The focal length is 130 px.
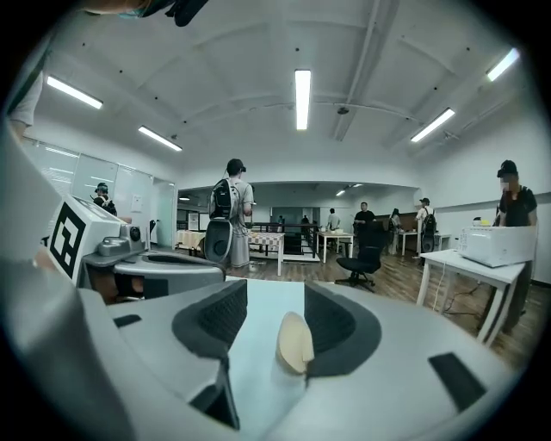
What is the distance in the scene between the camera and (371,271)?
148.2 centimetres

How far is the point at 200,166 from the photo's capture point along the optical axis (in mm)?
3804

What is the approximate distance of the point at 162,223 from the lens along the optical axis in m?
3.785

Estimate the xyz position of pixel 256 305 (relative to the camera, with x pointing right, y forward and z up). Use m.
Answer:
(-0.062, 0.412, -0.311)

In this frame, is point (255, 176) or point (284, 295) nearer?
point (284, 295)

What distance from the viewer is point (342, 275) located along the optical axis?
7.642 ft

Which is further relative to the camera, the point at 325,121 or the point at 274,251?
the point at 274,251

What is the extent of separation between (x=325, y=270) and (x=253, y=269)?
1578 millimetres

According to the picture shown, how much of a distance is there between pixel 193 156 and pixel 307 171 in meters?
3.868

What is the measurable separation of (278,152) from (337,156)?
5.432 ft

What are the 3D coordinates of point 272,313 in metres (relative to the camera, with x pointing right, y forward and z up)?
(-0.006, 0.375, -0.314)

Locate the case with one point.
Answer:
[294,342]

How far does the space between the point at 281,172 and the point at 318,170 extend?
3.280 feet

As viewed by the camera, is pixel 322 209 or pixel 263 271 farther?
pixel 322 209

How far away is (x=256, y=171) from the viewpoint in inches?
138.01

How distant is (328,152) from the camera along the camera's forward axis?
10.521 feet

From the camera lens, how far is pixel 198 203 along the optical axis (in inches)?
208.61

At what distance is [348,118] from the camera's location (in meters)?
2.240
